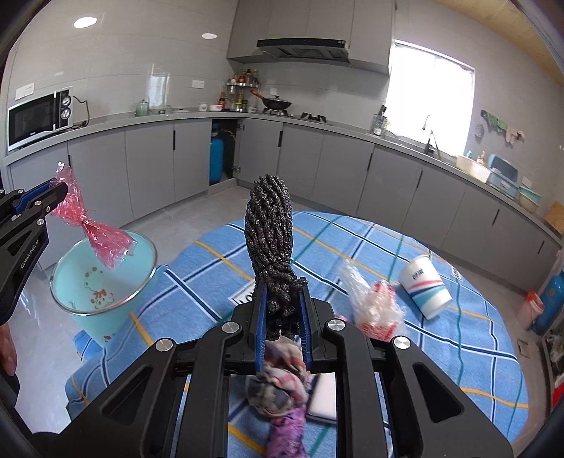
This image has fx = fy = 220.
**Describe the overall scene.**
This is a kitchen with grey cabinets along the walls and a bright window above the counter. In the foreground, black gripper arms reach over a table with a blue lined cloth, which holds a patterned cup, crumpled plastic and bunched fabric. On the left, another gripper holds a piece of crinkled pink plastic above a round bin.

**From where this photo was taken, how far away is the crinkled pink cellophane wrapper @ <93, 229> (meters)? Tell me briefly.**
Estimated at 0.16 meters.

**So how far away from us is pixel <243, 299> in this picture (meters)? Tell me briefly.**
Maybe 0.27 meters.

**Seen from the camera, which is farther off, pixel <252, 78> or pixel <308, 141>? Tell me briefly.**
My answer is pixel <252, 78>.

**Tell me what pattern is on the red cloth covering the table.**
The cloth on the table is blue, not red, and it has a pattern of white, yellow and dark lines.

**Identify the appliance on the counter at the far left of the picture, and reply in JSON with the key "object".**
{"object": "microwave"}

